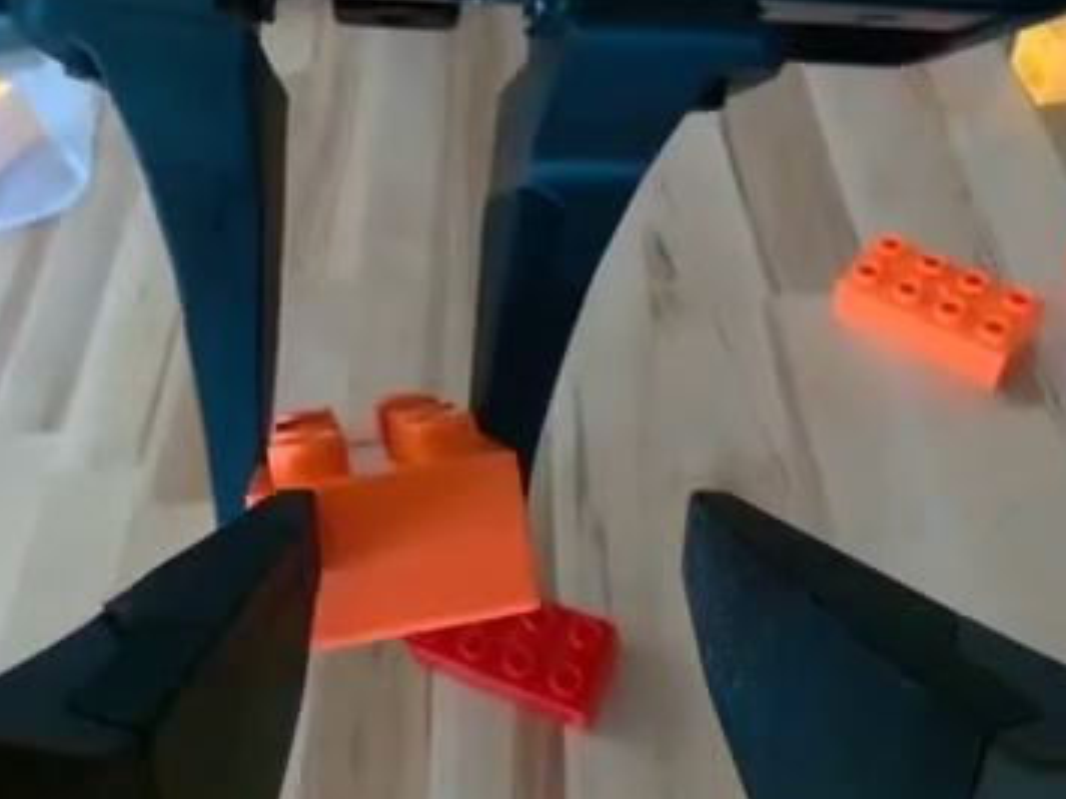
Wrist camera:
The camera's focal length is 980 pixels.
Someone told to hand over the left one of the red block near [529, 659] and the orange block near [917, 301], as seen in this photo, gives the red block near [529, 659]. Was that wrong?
No
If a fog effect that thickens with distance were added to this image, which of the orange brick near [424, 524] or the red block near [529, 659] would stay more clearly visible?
The orange brick
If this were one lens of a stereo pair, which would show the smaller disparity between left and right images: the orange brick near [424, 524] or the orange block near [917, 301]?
The orange block
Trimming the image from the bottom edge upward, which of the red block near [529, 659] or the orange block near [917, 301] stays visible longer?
The orange block
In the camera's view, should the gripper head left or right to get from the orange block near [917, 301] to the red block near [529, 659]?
Left
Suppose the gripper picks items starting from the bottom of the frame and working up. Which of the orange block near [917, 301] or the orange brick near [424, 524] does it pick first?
The orange brick
